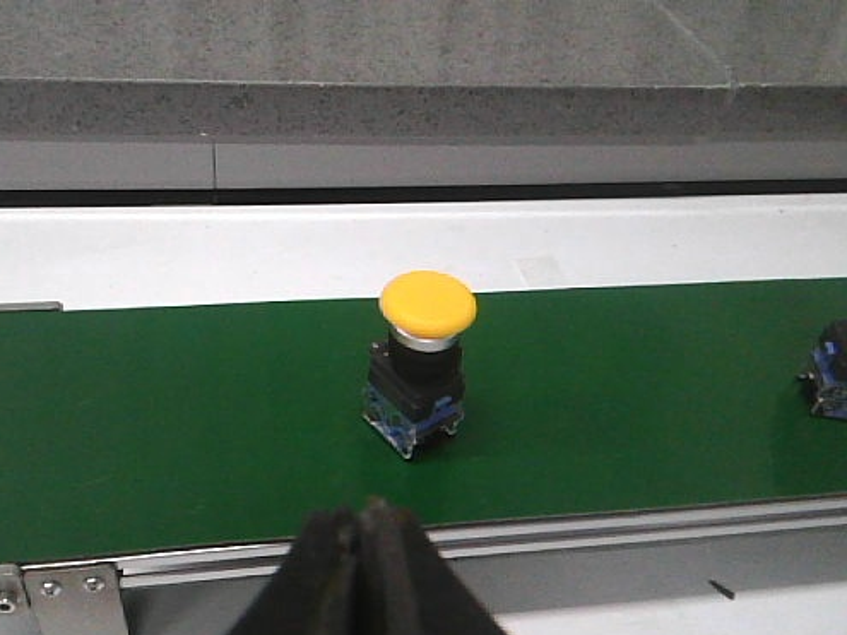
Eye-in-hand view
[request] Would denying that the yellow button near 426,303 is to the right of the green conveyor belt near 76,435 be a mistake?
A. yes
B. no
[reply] A
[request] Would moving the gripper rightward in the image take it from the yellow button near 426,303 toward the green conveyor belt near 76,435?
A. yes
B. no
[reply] B
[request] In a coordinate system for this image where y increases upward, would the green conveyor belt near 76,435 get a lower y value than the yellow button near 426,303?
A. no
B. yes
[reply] B
